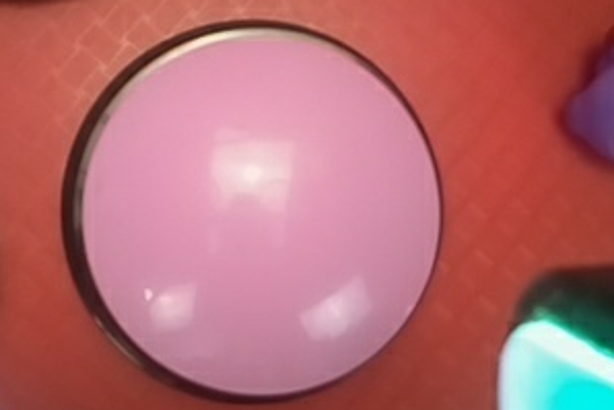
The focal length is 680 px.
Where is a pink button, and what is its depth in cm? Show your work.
Pixel: (254, 194)
Opposite edges: (152, 61), (355, 366)
Span in pixels = √((355 − 152)² + (366 − 61)²) = 366 px
True span ≈ 7.3 cm
Distance from the camera = focal length × true span / span in pixels = 680 × 7.3 / 366 = 13.6 cm
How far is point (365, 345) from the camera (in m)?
0.13
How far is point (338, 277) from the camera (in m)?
0.13
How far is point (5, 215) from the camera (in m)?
0.16
